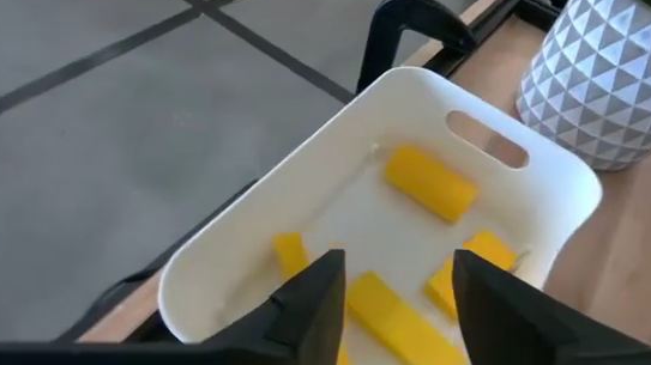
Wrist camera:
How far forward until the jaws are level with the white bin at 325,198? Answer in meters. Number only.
0.148

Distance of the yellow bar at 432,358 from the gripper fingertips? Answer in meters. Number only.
0.123

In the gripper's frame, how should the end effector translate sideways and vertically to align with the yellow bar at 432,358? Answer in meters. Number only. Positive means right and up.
0.024, -0.097

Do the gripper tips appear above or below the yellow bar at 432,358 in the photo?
above

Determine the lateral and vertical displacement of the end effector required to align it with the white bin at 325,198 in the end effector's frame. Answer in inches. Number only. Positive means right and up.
-1.6, -1.2

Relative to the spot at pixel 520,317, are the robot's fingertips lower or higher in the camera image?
higher

